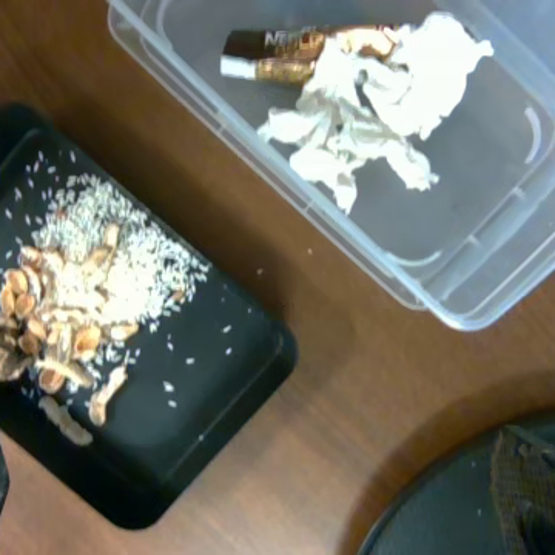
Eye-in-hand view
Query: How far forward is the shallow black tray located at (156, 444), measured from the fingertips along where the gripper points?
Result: 8.5 in
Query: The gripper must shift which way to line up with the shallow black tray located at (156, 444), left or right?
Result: Left
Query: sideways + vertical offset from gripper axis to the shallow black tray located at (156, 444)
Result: Left: 2.9 in, down: 8.2 in
